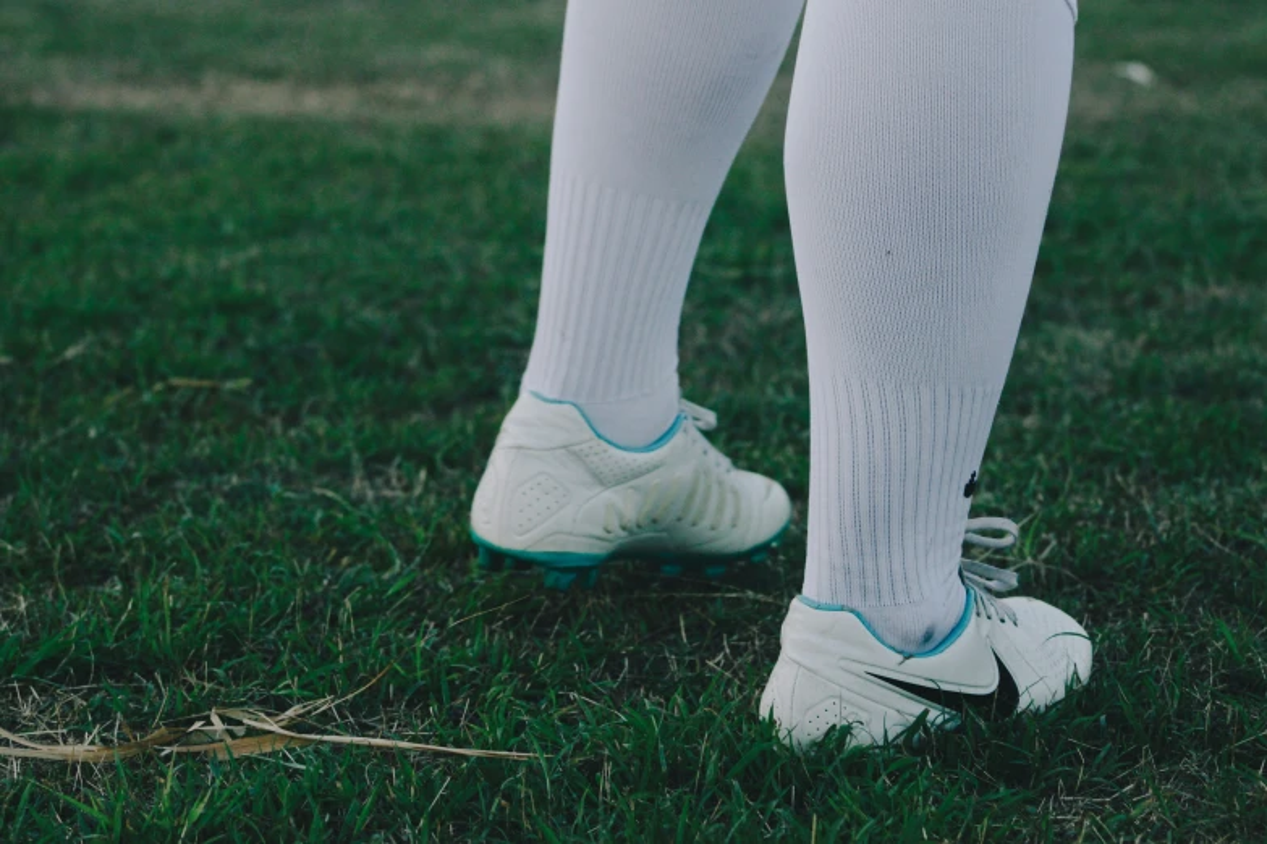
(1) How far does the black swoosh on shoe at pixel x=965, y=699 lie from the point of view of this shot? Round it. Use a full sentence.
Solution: Seen from the camera, the black swoosh on shoe at pixel x=965, y=699 lies at a depth of 1.4 m.
